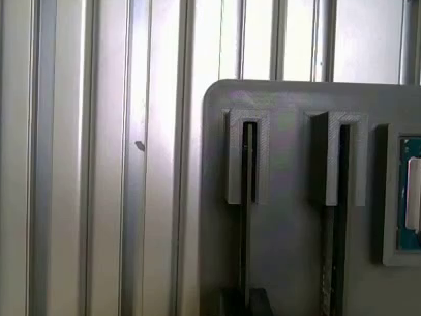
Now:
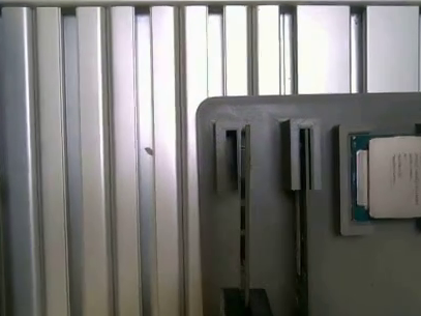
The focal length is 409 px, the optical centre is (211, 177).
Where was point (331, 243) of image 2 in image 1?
[369, 275]
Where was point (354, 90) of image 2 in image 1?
[403, 82]
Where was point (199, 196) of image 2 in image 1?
[201, 206]
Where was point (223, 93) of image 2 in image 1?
[239, 78]
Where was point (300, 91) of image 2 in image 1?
[336, 80]
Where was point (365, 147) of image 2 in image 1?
[420, 154]
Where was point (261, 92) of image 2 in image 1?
[287, 78]
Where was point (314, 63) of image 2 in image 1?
[356, 45]
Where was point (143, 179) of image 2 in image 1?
[130, 181]
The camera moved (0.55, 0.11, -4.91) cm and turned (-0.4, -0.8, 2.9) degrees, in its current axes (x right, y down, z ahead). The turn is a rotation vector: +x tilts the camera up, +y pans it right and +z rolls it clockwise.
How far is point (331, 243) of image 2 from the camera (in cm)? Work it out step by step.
In image 1: (369, 275)
Lens distortion: small
Without the rotation = (369, 275) rotated by (0.4, 0.8, -2.9) degrees = (380, 264)
Parallax in x = 380 - 331 = 49 px
Pixels from centre = 380 - 211 = 169 px
Depth = (focal length × move right - pixels from centre × move ahead) / parallax = (409 × 0.55 - 169 × (-4.91)) / 49 = (224.95 - (-829.79)) / 49 = 1054.74 / 49 = 21.5 cm
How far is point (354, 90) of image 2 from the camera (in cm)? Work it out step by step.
In image 1: (403, 82)
Lens distortion: small
Without the rotation = (403, 82) rotated by (0.4, 0.8, -2.9) degrees = (405, 69)
Parallax in x = 405 - 354 = 51 px
Pixels from centre = 405 - 211 = 194 px
Depth = (focal length × move right - pixels from centre × move ahead) / parallax = (409 × 0.55 - 194 × (-4.91)) / 51 = (224.95 - (-952.54)) / 51 = 1177.49 / 51 = 23.1 cm
